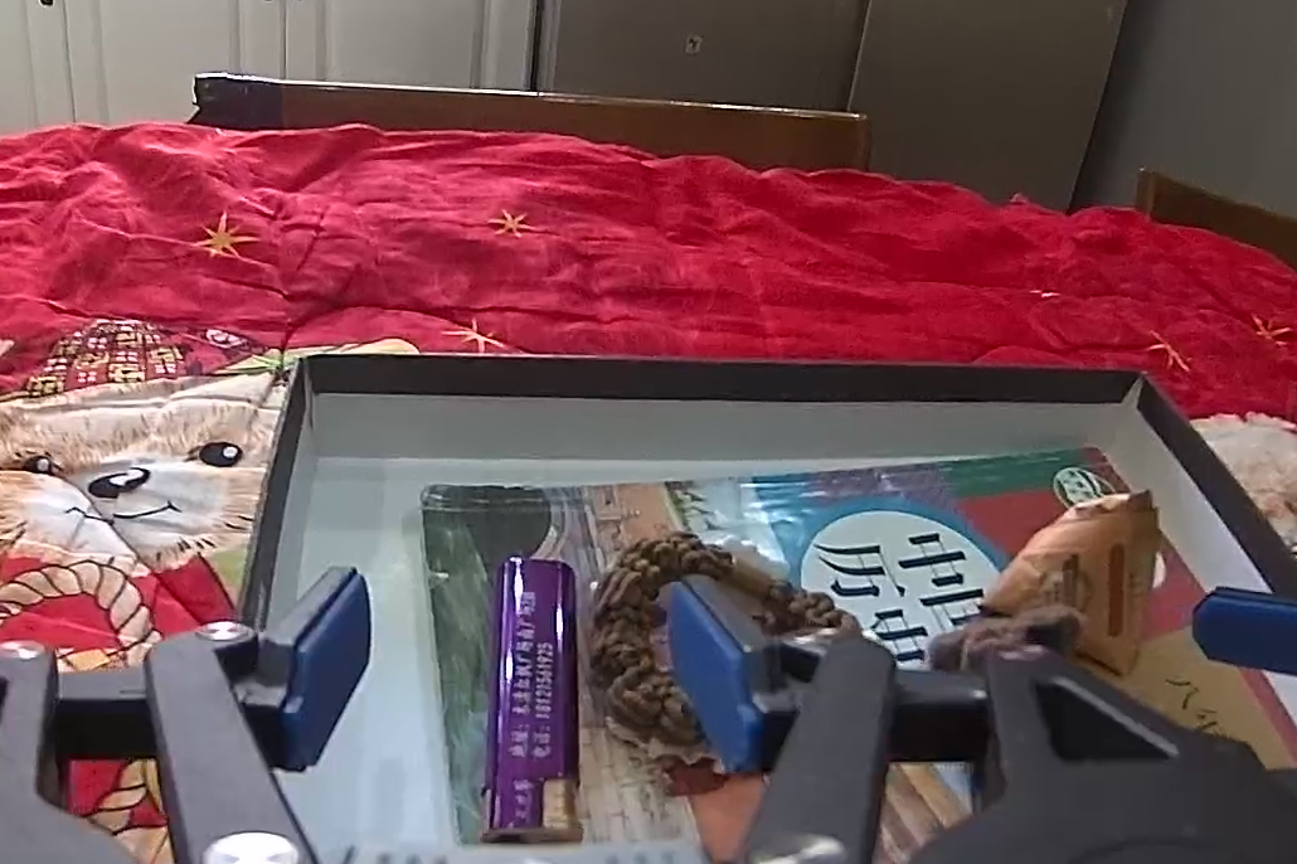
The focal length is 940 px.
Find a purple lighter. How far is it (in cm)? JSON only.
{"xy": [533, 692], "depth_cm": 21.3}
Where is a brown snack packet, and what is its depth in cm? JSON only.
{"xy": [1088, 558], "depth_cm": 23.3}
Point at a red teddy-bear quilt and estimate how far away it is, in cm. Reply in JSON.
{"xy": [413, 244], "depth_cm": 41.6}
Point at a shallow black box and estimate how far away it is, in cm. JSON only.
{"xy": [717, 377], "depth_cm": 30.0}
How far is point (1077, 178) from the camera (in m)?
1.39
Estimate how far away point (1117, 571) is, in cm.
23.1
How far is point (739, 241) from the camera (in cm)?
45.4
